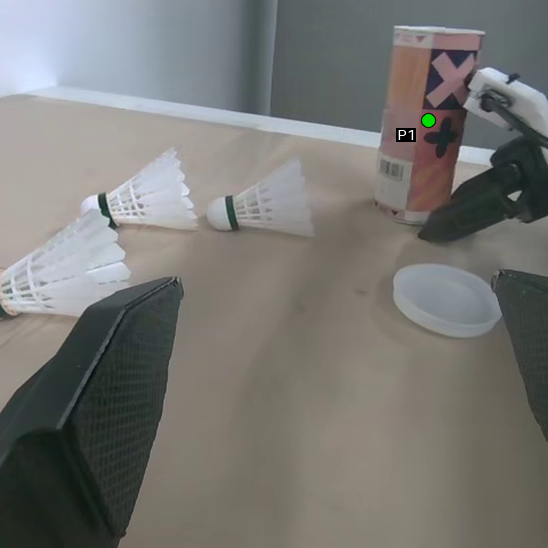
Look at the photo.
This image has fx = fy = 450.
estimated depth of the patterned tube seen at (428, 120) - 350 mm
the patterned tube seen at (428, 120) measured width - 64 mm
